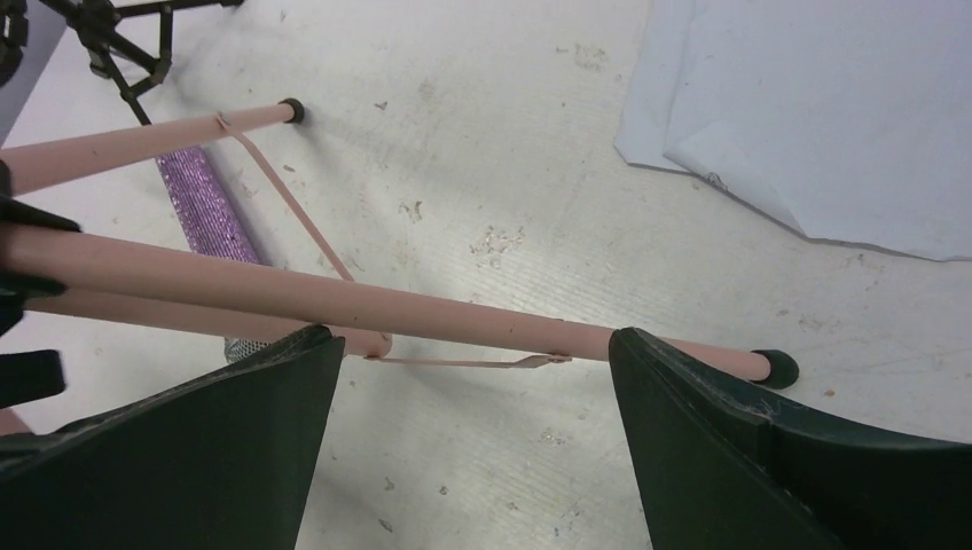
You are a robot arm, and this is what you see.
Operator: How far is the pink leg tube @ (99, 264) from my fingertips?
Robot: ~0.094 m.
